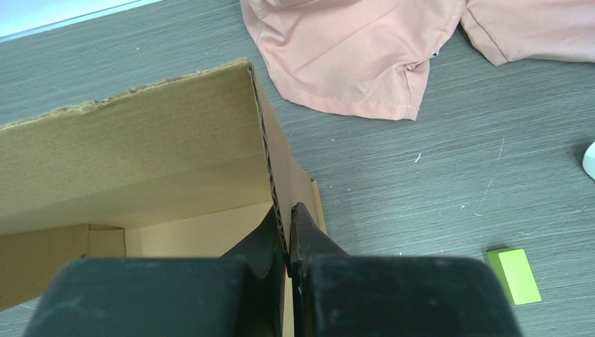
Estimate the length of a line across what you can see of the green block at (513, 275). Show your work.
True span ≈ 5.5 cm
Endpoints: (504, 248), (524, 304)
Span in the image = √((524 − 504)² + (304 − 248)²) = 59 px
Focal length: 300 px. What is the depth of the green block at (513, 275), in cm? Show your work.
Depth = focal length × true span / span in the image = 300 × 5.5 / 59 = 28.0 cm
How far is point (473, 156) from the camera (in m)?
0.347
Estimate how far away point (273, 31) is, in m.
0.378
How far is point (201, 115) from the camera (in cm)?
12.2
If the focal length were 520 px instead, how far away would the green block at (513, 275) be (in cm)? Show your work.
Depth = focal length × true span / span in the image = 520 × 5.5 / 59 = 48.5 cm
